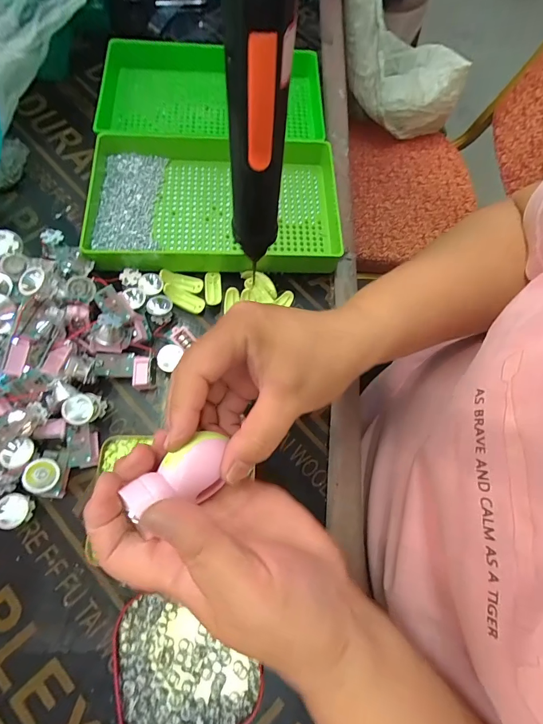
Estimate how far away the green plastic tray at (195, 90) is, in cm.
43.7
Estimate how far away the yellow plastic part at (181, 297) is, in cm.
36.2
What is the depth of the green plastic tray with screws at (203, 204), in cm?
38.7
